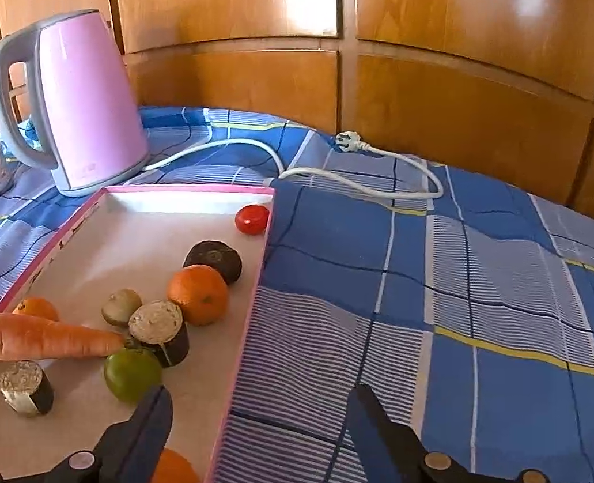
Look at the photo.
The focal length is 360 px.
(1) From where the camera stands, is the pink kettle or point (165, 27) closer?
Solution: The pink kettle
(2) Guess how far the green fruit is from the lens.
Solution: 6.3 inches
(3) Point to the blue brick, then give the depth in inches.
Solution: Blue brick not visible
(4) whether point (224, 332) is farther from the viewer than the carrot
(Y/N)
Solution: Y
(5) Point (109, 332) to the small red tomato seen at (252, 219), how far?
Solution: 6.0 inches
